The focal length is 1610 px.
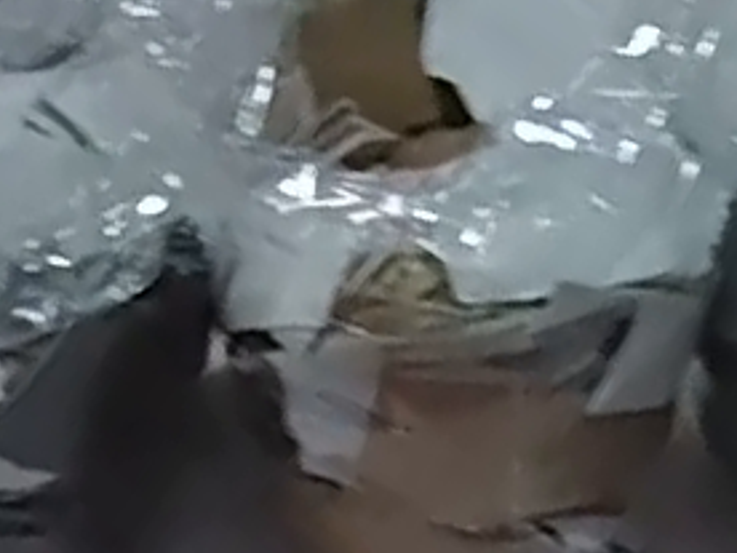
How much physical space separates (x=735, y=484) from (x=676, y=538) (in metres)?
0.03

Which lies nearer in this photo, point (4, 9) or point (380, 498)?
point (380, 498)

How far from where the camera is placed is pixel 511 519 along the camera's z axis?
55.1 cm

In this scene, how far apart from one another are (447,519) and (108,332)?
13.1 cm

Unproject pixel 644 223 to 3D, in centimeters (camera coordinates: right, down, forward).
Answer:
(8.6, -1.7, 51.1)

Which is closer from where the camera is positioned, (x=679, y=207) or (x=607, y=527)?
(x=679, y=207)

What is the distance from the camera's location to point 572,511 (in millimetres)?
560

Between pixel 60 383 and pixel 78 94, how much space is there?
159 millimetres

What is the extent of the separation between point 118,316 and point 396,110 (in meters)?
0.17

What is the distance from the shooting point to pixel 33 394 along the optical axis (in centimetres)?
52.5

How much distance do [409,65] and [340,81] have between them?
0.04 m

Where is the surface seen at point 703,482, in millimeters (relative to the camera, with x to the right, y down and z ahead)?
(129, 79, 632)

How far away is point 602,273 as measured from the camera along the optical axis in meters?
0.50

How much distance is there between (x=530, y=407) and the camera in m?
0.53

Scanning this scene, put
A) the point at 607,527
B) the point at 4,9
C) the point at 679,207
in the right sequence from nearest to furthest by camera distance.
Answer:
the point at 679,207 → the point at 607,527 → the point at 4,9

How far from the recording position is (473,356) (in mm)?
507

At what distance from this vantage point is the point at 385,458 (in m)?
0.54

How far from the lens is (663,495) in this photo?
628mm

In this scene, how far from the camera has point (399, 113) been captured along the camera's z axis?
2.130 feet

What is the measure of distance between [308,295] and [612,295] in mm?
95

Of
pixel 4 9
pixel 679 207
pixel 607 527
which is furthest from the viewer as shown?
pixel 4 9

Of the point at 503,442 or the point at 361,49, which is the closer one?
the point at 503,442

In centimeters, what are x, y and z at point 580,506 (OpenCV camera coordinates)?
(7.2, 7.8, 55.9)
